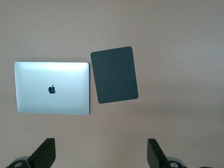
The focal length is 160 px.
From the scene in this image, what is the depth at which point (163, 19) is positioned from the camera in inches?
23.52

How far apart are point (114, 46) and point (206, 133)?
20.46 inches

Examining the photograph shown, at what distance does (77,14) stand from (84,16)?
0.091ft

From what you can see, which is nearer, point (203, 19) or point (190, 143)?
point (203, 19)

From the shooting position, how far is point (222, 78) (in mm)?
615

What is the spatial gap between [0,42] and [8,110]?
283 mm

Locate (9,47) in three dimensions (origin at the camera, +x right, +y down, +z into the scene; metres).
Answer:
(-0.417, -0.149, 0.631)

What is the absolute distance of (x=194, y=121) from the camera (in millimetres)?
639

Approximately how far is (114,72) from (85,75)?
4.47 inches

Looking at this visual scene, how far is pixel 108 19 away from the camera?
23.80 inches

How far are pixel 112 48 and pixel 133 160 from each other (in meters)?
0.481

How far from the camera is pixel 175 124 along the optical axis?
0.643m

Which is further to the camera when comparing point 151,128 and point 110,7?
point 151,128

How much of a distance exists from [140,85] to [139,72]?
0.165 ft

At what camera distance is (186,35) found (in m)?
0.601

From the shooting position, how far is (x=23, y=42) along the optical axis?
62.6 centimetres

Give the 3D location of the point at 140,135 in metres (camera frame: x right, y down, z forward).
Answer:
(0.120, 0.218, 0.654)

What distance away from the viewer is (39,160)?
0.117m

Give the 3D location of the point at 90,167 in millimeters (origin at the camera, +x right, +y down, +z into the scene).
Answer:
(-93, 367, 680)

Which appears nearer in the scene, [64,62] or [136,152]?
[64,62]

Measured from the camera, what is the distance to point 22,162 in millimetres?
106
